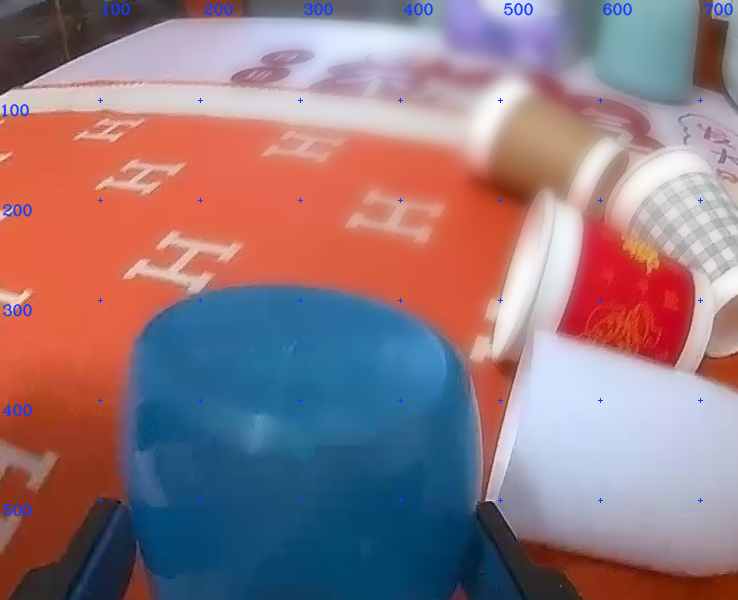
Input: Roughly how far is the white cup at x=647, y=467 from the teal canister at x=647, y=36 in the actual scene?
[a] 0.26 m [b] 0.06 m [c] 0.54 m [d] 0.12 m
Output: [c]
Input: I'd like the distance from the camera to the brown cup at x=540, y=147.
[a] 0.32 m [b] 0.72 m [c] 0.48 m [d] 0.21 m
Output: [a]
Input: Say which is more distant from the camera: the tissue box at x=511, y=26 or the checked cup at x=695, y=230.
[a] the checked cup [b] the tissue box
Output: [b]
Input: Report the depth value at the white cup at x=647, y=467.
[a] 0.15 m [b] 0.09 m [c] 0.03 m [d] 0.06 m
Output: [a]
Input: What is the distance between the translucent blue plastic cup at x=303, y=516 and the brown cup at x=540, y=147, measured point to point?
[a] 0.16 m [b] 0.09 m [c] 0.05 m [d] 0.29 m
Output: [d]
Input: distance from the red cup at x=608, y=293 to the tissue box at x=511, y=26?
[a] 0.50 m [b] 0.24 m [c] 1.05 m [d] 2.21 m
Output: [a]
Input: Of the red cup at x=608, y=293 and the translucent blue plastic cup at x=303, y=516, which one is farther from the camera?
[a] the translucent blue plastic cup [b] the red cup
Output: [b]
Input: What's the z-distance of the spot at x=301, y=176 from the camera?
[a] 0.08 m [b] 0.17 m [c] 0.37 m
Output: [c]
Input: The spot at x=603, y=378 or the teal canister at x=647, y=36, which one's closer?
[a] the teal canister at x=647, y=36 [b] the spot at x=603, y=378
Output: [b]
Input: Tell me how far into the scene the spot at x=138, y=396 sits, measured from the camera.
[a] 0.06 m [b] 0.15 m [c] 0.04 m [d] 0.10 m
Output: [d]
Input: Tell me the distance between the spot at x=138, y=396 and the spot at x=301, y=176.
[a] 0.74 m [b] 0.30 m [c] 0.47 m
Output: [b]
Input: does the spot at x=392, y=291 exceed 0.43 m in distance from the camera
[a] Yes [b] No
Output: [b]
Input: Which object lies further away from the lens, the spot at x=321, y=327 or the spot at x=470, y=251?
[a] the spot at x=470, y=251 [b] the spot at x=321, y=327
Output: [a]
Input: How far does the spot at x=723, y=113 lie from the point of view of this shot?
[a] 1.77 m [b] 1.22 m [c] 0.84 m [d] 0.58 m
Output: [d]
